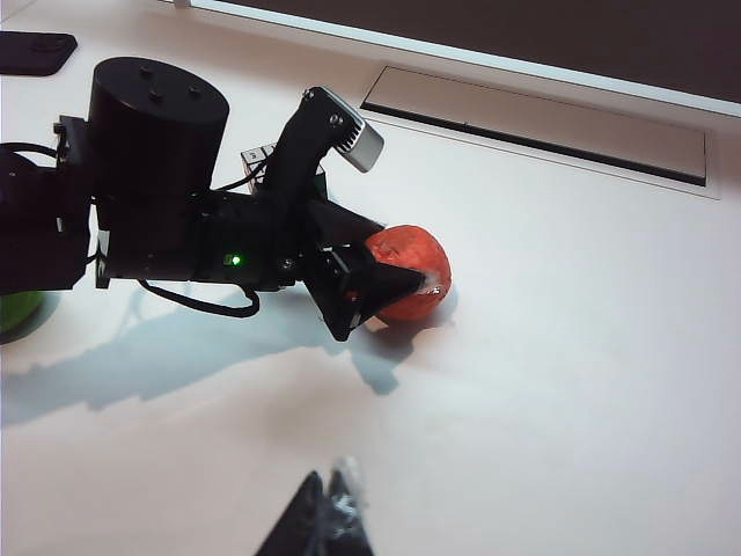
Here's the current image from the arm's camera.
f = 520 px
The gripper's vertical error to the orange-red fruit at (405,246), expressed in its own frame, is 100 mm down.
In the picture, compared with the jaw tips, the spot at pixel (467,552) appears lower.
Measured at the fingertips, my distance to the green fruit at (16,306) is 392 mm.
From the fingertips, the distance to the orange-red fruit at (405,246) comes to 294 mm.
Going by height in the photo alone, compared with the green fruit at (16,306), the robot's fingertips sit lower.
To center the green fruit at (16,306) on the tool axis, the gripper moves 263 mm left and 141 mm down.
